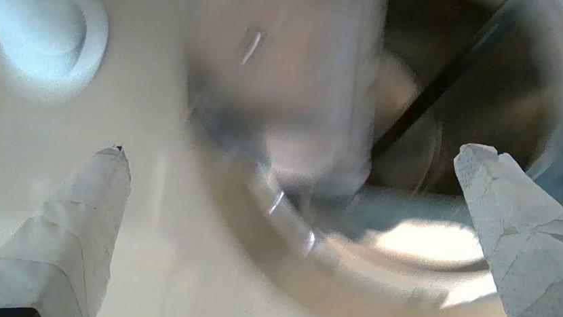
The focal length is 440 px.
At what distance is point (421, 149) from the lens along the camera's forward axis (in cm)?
27.2

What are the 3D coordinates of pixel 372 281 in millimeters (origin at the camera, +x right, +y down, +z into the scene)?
(52, 72, 255)

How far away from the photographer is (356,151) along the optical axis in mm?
261

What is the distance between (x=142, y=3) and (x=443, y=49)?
18.3 cm

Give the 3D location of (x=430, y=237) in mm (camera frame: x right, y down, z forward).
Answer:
(87, 47, 262)

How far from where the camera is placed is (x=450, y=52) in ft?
0.920

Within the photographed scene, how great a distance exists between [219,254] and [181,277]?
0.98 inches

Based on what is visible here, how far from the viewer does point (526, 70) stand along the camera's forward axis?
283 mm

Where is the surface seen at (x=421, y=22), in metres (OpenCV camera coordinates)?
(0.084, -0.082, 0.277)

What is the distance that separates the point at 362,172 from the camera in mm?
257

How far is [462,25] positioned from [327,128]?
108mm

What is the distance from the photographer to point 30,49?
0.759ft

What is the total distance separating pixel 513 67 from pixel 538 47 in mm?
20

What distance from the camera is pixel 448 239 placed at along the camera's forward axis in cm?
26.3

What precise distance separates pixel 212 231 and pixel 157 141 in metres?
0.060

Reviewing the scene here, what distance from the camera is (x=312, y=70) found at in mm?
262

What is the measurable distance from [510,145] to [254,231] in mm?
166

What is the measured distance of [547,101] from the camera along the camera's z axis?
0.282 m
